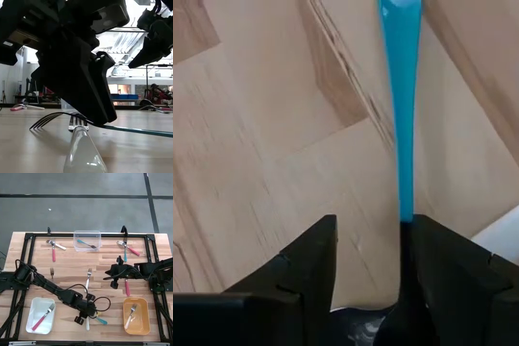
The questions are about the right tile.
**I'm trying to aim at the teal fork seen at 403,125 — tell me the sideways and up/down shift. Answer in inches. Count left and up as positive.**
-0.4, 1.3

**What distance along the pointing axis separates the jaws from the teal fork seen at 403,125 in inches?**
0.7

